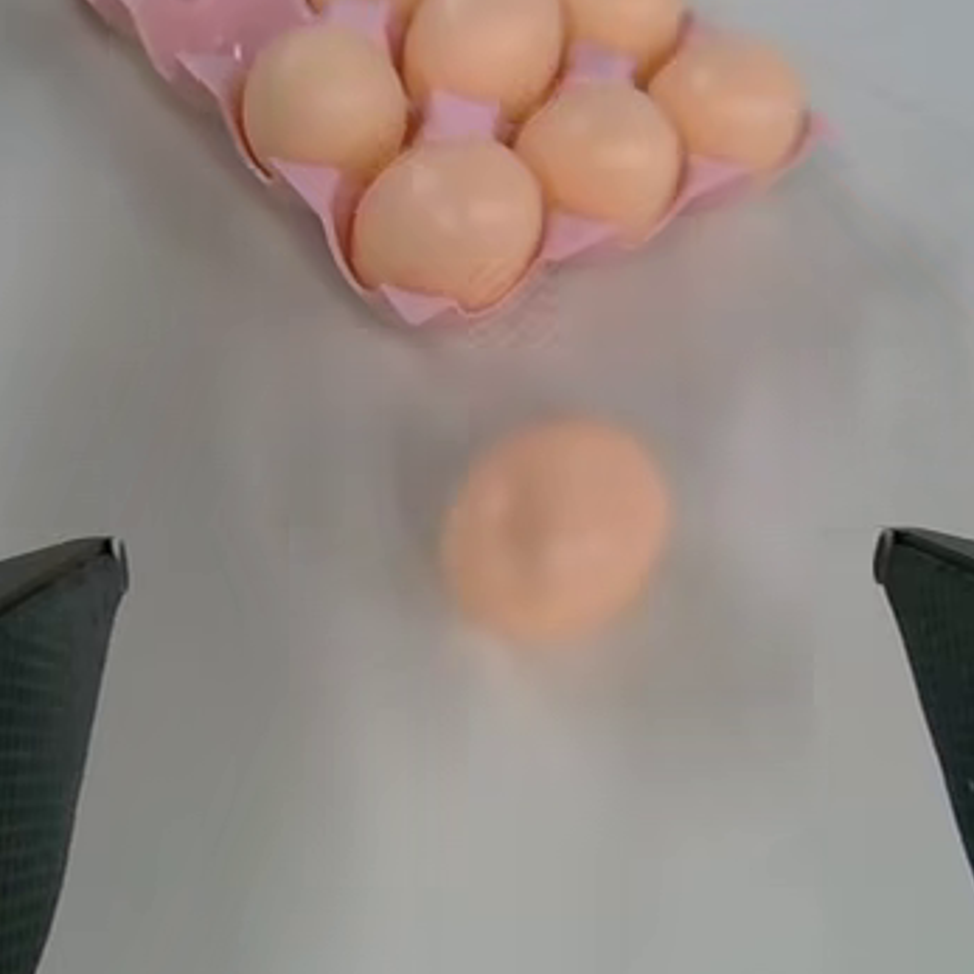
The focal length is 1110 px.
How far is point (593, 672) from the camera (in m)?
0.22
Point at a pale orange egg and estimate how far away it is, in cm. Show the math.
Pixel: (554, 545)
Opposite edges: (509, 634), (605, 425)
Apparent span = sqrt((605 - 509)^2 + (634 - 425)^2) = 230 px
Real span: about 4.4 cm
Depth = focal length * real span / apparent span = 1110 * 4.4 / 230 = 21.2 cm
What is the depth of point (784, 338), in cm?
28.0
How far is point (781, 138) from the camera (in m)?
0.28
